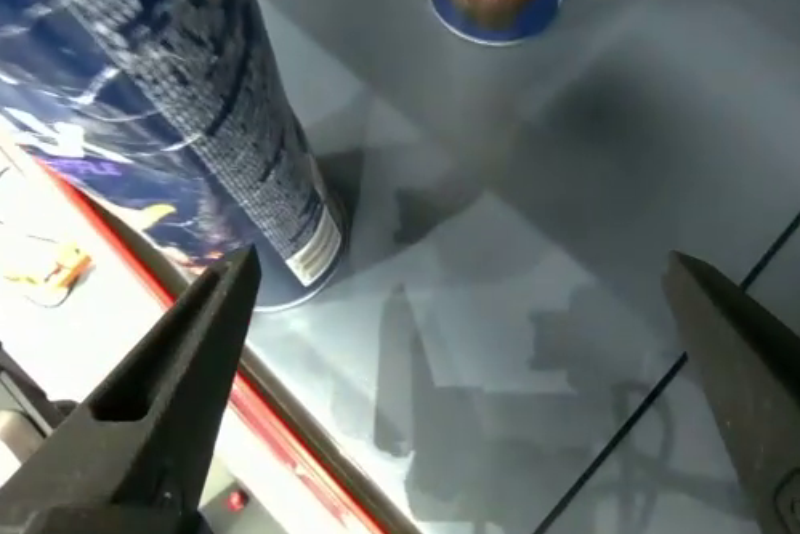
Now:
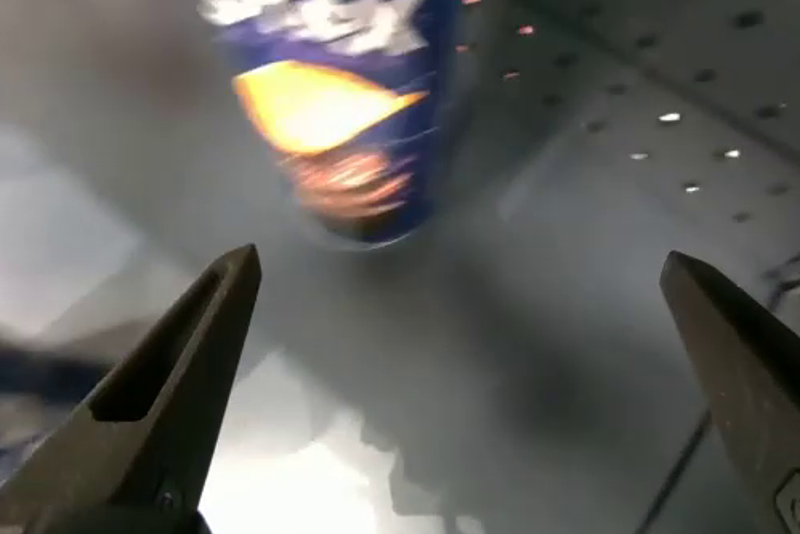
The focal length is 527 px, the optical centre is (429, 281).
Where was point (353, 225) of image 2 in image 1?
[503, 1]
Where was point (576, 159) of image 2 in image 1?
out of view
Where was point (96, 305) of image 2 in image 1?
hidden
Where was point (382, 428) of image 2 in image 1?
[513, 190]
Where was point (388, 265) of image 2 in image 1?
[524, 57]
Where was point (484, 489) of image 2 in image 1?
[605, 249]
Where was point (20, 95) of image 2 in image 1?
out of view
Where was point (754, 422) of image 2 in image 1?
on the gripper
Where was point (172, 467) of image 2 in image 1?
on the gripper
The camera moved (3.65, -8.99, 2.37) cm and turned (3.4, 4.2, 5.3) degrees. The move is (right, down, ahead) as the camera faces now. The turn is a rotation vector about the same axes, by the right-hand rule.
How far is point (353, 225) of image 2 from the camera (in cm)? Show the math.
Same point in image 1: (503, 1)
Lens distortion: small
Without the rotation = (503, 1) rotated by (-3.4, -4.2, -5.3) degrees = (439, 38)
Parallax in y = 38 − 225 = -187 px
Pixels from centre = 38 − 281 = -243 px
Depth = (focal length × move down − pixels from centre × move ahead) ÷ parallax = (527 × (-8.99) − (-243) × 2.37) ÷ (-187) = (-4737.73 − (-575.91)) ÷ (-187) = -4161.82 ÷ (-187) = 22.3 cm
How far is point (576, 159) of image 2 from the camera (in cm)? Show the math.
Same point in image 1: out of view, so can't triangulate
Depth by eye ≈ 26.2 cm
